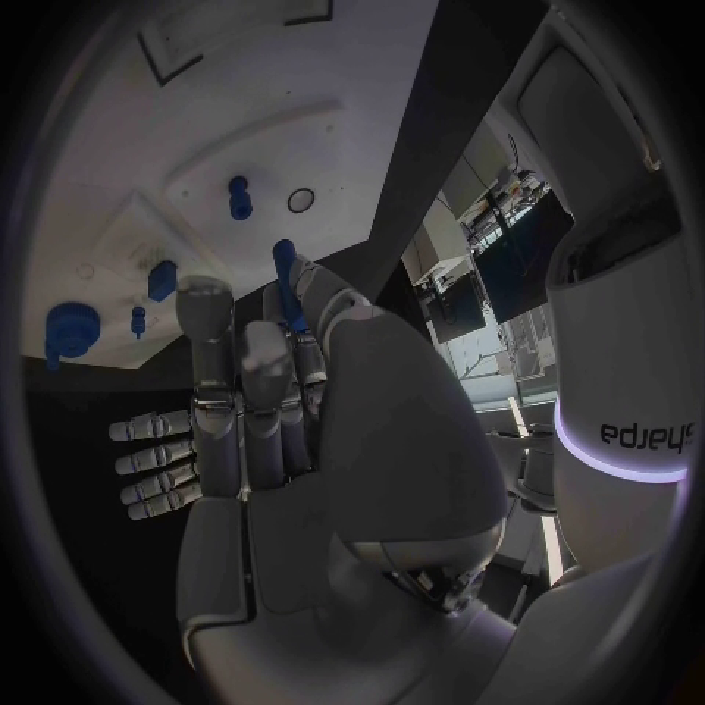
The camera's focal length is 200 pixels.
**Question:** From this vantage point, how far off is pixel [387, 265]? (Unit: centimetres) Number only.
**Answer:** 38.3

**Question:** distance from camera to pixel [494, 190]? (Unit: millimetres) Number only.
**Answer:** 687

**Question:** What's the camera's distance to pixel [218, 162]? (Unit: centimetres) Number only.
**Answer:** 7.6

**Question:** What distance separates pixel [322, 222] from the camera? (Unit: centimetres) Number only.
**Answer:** 17.5

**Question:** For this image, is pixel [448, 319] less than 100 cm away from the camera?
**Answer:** no

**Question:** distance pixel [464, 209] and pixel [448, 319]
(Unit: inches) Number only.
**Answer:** 35.3

